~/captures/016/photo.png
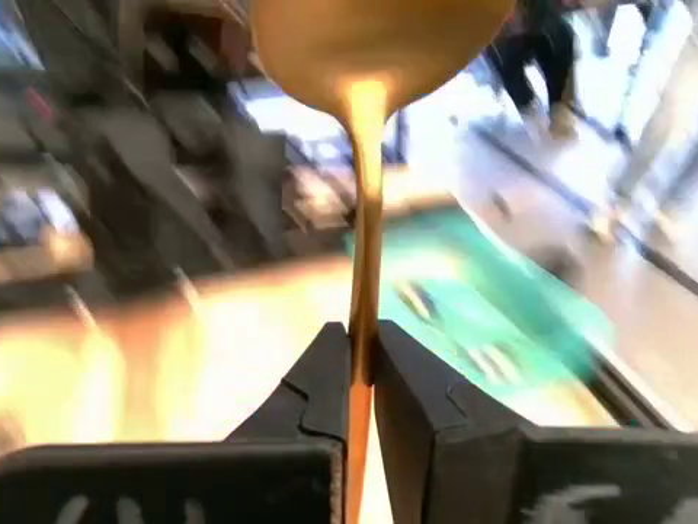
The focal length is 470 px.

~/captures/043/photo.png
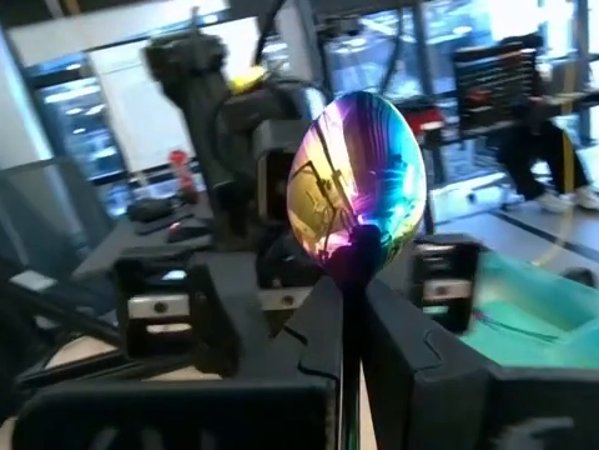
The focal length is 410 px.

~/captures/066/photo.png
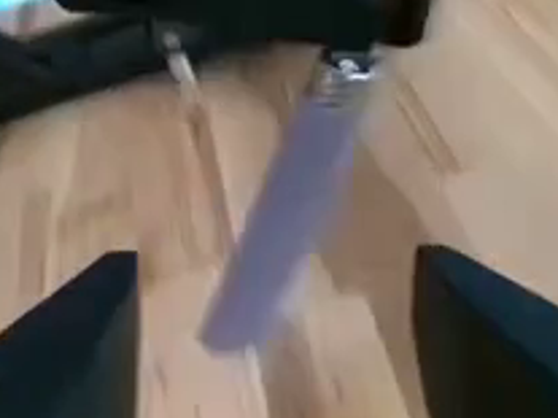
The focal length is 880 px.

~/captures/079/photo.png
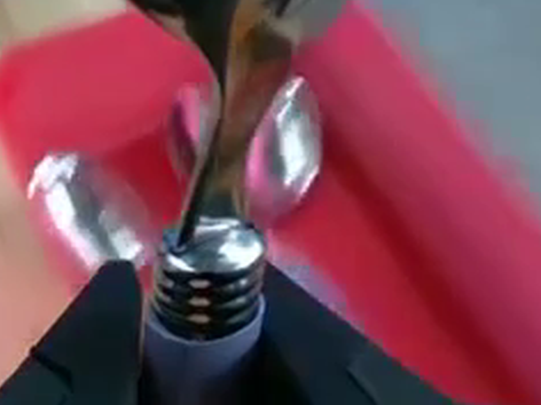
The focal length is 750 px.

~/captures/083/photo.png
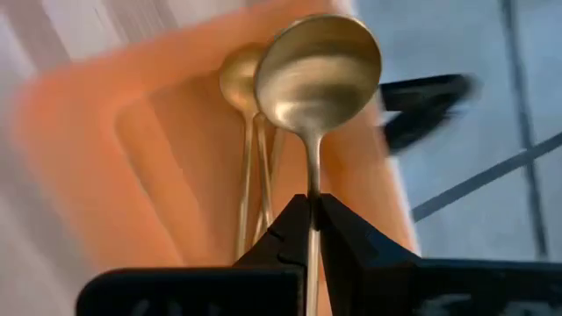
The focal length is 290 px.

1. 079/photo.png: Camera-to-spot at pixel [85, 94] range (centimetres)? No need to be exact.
24 centimeters
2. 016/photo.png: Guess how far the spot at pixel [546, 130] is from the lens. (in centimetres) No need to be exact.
305 centimeters
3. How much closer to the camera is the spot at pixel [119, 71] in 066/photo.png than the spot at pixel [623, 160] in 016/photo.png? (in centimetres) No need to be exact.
221 centimeters
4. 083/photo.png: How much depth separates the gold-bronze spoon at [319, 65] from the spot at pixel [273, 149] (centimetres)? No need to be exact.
8 centimeters
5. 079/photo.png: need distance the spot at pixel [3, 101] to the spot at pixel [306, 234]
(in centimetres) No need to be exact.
12 centimeters
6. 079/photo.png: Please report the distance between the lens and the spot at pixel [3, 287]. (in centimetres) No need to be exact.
24 centimeters
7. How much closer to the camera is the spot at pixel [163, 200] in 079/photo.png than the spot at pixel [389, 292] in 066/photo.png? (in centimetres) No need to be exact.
7 centimeters
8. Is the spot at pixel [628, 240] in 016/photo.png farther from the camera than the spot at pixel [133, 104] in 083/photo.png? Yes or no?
yes
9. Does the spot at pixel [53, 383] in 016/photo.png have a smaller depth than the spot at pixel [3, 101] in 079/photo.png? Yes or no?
no
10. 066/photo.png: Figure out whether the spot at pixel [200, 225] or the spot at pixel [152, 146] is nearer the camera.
the spot at pixel [200, 225]
